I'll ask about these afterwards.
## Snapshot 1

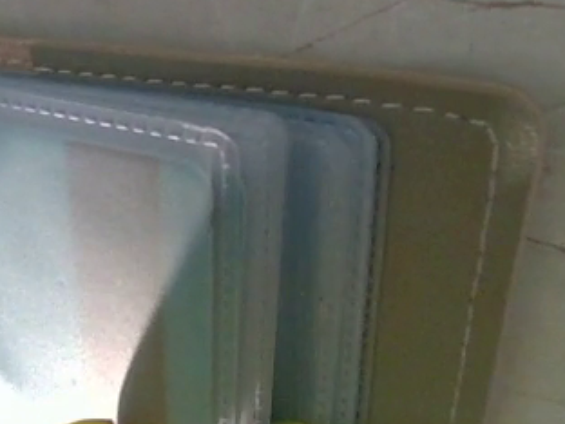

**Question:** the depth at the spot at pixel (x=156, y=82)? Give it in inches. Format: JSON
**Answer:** {"value_in": 3.5}

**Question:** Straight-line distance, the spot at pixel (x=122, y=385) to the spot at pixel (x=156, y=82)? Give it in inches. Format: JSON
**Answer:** {"value_in": 1.7}

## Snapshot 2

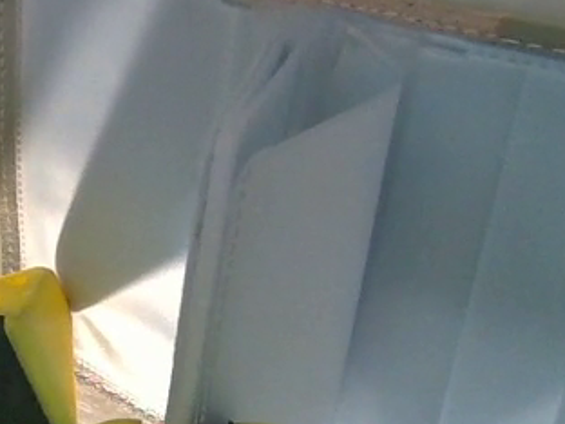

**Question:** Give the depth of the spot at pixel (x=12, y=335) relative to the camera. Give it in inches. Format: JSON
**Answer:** {"value_in": 4.9}

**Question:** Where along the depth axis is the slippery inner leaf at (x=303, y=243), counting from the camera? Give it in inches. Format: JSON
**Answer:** {"value_in": 4.2}

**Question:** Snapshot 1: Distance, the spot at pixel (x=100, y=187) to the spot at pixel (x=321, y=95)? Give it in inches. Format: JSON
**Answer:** {"value_in": 1.2}

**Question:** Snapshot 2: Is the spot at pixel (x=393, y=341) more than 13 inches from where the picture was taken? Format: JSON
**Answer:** {"value": false}

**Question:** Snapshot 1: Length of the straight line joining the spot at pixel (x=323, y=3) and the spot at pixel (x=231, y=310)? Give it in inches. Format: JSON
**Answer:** {"value_in": 1.5}

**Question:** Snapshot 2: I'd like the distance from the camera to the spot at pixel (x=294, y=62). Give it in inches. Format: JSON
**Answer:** {"value_in": 4.7}

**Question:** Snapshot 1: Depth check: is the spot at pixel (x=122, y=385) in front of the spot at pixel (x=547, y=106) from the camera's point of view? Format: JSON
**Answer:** {"value": false}

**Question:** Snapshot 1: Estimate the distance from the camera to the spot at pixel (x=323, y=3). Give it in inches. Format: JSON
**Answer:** {"value_in": 3.0}

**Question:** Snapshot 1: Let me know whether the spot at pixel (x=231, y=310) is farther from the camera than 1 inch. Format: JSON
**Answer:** {"value": true}

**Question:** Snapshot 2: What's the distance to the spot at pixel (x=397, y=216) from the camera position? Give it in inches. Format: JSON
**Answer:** {"value_in": 4.8}

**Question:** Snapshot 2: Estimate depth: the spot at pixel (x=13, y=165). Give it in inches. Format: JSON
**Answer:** {"value_in": 6.2}

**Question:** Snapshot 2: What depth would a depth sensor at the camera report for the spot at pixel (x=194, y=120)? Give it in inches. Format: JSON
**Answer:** {"value_in": 5.1}

